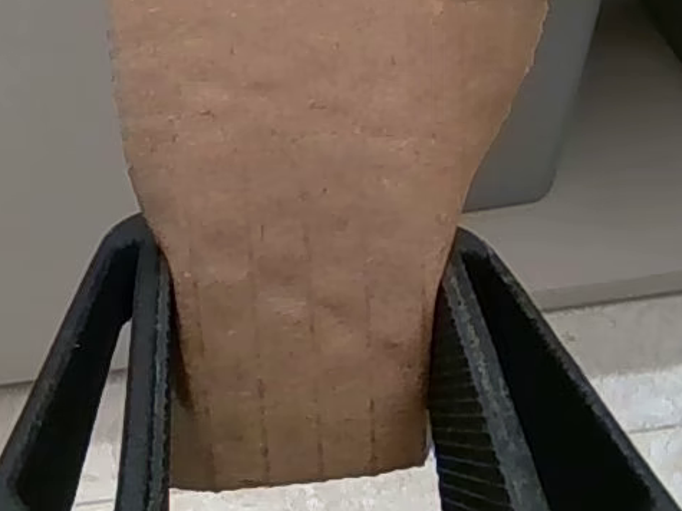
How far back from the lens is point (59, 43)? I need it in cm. 62.0 cm
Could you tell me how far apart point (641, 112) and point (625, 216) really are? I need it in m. 0.166 m
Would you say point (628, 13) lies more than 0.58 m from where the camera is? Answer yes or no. Yes
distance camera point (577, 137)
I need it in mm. 1075 mm
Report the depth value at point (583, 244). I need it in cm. 97.4 cm
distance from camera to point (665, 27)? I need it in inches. 46.9 in
